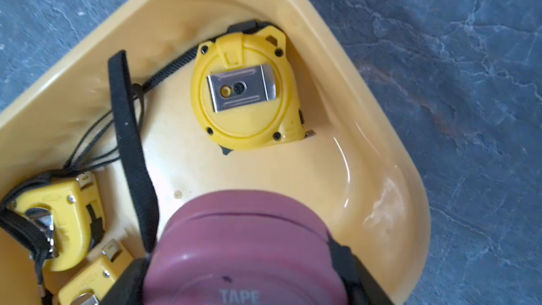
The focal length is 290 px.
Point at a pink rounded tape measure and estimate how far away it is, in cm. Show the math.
Position in the image: (247, 302)
Edge pixels: (146, 275), (344, 288)
Apparent size = √((344 - 146)² + (288 - 275)²) = 198 px
Physical size ≈ 4.9 cm
Depth = focal length · physical size / apparent size = 290 · 4.9 / 198 = 7.2 cm
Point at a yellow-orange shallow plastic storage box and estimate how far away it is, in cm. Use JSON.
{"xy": [347, 170], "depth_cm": 18.0}
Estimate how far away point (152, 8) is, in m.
0.132
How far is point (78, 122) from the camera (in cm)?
18.9
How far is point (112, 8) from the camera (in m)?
0.197
